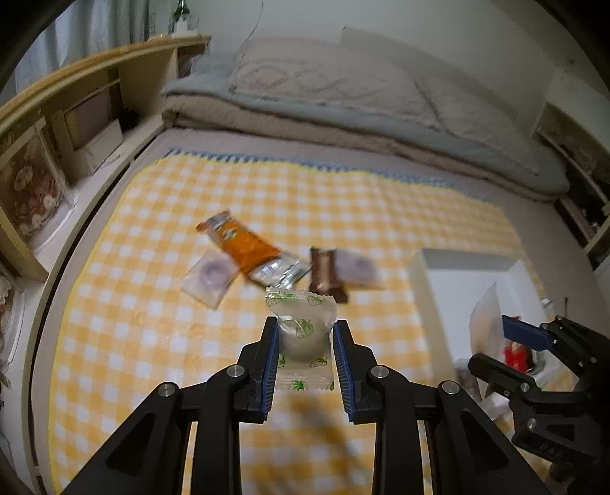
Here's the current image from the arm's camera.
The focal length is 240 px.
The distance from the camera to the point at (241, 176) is 46.1 cm.
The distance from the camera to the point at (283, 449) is 20.1 cm.
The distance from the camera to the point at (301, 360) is 11.8 cm.
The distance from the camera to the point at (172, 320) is 27.3 cm.
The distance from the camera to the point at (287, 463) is 19.1 cm.
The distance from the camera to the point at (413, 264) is 35.3 cm.
